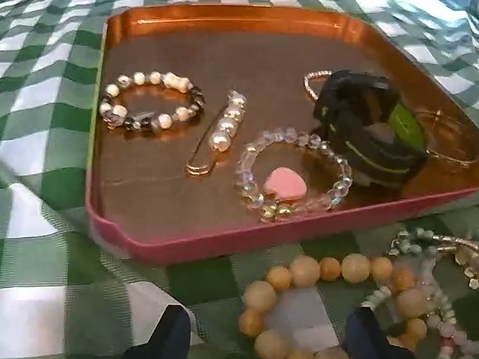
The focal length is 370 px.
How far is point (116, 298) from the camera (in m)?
0.133
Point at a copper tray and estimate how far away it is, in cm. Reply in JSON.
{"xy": [148, 208], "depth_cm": 16.6}
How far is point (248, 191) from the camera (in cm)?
17.6
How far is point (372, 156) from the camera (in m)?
0.181
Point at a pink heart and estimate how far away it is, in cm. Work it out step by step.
Location: (283, 183)
Edge pixels: (268, 175), (303, 196)
Apparent span = √((303 - 268)² + (196 - 175)²) = 41 px
True span ≈ 2.0 cm
Depth = focal length × true span / apparent span = 370 × 2.0 / 41 = 18.0 cm
